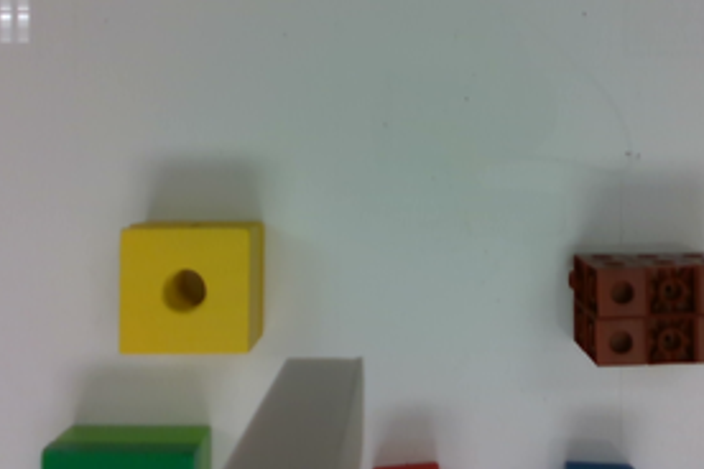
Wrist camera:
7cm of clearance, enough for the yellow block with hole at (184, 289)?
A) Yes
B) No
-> A) Yes
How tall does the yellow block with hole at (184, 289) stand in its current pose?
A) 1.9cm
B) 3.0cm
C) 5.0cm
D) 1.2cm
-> B) 3.0cm
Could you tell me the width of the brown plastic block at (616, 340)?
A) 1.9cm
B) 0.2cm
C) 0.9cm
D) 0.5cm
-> A) 1.9cm
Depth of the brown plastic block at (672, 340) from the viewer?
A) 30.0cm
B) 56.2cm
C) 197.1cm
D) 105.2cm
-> A) 30.0cm
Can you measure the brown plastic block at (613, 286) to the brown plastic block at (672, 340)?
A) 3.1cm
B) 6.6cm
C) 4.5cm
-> A) 3.1cm
